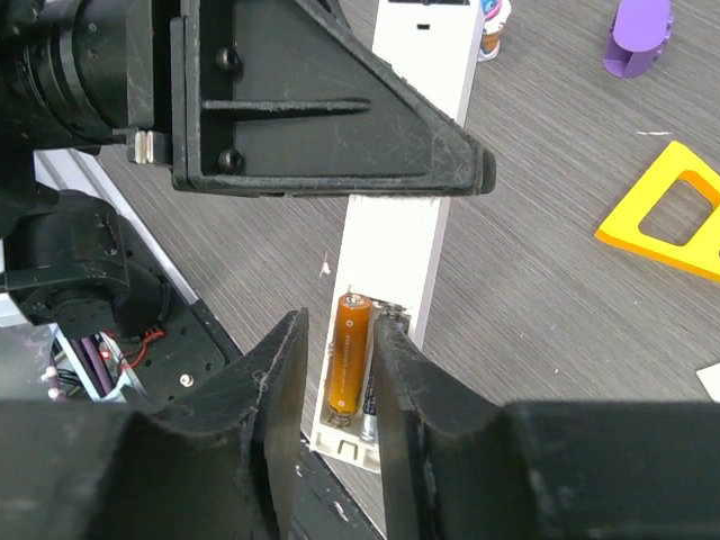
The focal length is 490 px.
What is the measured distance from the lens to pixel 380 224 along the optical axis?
0.151 metres

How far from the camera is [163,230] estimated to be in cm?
46.1

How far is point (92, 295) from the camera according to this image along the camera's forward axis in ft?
1.018

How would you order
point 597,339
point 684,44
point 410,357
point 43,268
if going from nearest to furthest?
point 410,357
point 43,268
point 597,339
point 684,44

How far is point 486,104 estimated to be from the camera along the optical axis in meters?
0.440

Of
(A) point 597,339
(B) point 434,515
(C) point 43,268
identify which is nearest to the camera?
(B) point 434,515

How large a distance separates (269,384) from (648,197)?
37.4cm

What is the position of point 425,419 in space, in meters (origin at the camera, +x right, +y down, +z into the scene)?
(0.010, 0.022, 0.071)

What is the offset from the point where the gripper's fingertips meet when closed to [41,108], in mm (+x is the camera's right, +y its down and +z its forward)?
(-114, -78, 30)

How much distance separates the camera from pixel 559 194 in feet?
1.316

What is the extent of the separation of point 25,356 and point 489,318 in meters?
0.416

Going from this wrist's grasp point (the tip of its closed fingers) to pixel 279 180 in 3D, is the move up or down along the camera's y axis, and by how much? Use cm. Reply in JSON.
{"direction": "up", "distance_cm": 4.3}

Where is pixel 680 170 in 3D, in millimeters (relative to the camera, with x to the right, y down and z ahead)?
(243, -76, 373)

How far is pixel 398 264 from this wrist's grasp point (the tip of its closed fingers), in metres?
0.027

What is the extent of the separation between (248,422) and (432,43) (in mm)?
118

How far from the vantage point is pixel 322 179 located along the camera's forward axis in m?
0.141

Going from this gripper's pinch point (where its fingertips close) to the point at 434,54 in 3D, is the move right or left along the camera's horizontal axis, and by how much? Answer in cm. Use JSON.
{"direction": "right", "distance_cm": 2.8}

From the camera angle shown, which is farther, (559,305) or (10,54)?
(559,305)

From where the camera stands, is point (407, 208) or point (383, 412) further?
point (407, 208)

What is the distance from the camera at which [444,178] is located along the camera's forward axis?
134 mm

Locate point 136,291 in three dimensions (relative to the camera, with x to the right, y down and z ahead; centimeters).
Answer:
(-17.5, 1.7, 37.5)

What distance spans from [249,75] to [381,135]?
4.7 centimetres

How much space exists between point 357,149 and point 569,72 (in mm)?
376

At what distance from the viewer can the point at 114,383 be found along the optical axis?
420 mm

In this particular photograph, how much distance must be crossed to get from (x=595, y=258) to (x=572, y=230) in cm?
2.8

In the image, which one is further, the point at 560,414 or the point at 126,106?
the point at 126,106

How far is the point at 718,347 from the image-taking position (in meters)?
0.343
